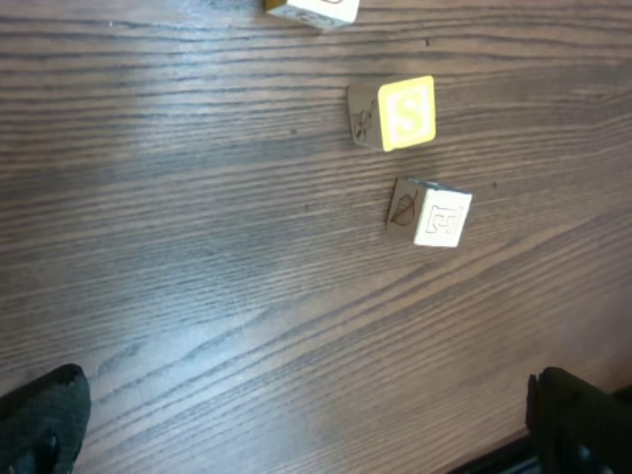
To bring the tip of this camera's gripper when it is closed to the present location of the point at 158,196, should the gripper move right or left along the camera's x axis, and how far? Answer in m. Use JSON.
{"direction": "left", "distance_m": 0.069}

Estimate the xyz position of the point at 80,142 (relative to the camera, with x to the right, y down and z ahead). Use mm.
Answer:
(-98, -39, 174)

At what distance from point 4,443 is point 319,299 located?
18.9 cm

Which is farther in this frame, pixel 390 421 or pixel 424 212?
pixel 390 421

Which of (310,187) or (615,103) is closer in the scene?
(310,187)

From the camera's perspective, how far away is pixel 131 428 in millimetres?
228

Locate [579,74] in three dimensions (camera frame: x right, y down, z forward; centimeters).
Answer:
(16.7, -10.3, 27.3)

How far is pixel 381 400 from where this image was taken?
30.0 cm

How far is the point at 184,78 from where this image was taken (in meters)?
0.182

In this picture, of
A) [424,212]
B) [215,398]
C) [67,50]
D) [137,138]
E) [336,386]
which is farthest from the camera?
[336,386]

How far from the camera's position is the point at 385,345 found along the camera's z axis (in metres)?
0.283

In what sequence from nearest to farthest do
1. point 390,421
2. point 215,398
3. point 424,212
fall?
point 424,212, point 215,398, point 390,421

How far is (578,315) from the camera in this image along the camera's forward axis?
14.27 inches

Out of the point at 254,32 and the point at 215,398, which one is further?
the point at 215,398

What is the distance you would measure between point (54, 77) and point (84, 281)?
8.8 centimetres

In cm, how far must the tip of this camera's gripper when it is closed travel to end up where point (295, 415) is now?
19.5

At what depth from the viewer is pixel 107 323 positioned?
0.668 ft

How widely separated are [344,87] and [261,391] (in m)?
0.178

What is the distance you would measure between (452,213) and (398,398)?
0.150 m

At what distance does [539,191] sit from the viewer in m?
0.293

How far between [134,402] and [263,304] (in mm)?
85

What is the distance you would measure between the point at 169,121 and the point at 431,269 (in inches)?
7.10

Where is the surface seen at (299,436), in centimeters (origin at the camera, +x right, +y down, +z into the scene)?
(-1.1, 13.1, 28.0)

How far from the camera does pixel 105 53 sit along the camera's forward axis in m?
0.168

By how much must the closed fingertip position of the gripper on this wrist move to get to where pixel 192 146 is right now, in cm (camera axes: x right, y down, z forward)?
(-5.2, -7.5, 9.8)

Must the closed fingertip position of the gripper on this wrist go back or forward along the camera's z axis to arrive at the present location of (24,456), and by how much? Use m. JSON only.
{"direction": "back", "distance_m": 0.021}

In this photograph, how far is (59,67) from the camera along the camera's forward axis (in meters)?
0.163
